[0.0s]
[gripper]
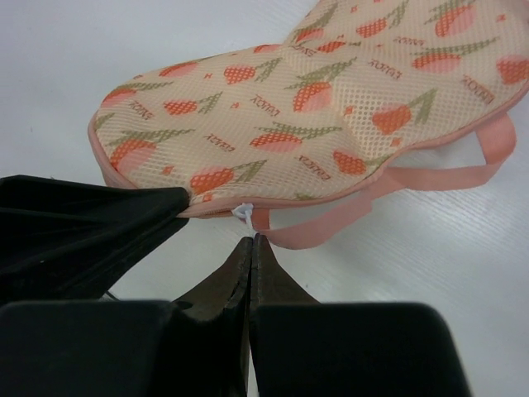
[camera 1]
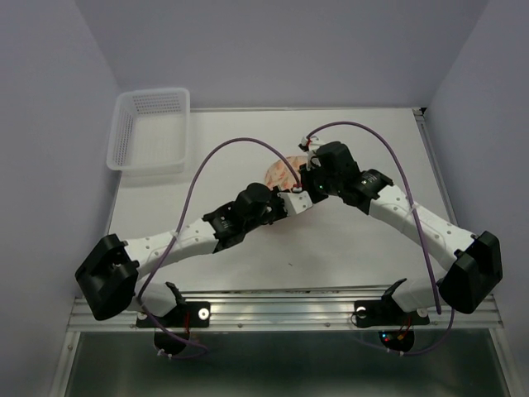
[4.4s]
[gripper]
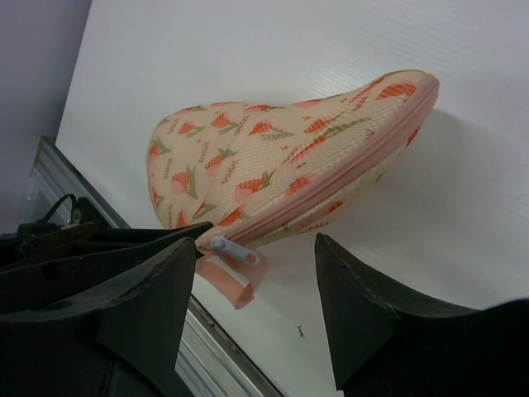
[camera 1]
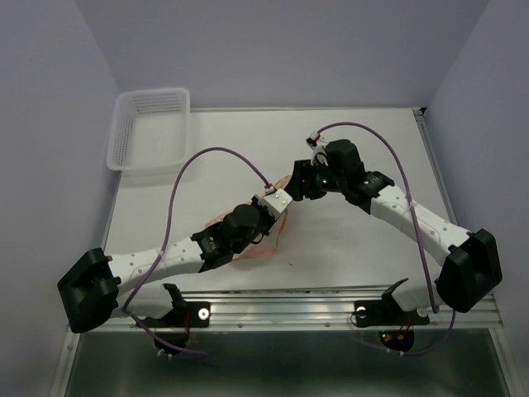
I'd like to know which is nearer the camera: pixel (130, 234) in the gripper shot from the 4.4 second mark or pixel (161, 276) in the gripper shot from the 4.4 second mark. pixel (161, 276) in the gripper shot from the 4.4 second mark
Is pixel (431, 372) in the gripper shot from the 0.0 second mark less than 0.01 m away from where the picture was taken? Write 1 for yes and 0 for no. 0
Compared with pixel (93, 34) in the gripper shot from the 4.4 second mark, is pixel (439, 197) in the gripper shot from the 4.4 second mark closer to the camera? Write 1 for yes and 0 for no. 1
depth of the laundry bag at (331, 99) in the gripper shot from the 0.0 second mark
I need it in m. 0.208
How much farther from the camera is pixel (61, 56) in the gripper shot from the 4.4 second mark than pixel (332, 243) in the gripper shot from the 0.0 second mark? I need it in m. 0.274
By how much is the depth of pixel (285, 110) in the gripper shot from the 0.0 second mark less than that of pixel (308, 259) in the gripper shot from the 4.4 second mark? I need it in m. 0.119
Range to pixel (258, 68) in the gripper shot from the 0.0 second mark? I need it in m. 0.230
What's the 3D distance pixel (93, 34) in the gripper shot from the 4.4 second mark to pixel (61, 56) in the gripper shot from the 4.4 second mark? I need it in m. 0.095
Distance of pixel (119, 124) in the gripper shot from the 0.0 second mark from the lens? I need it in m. 0.180
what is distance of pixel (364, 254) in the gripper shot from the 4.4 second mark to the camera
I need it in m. 0.294
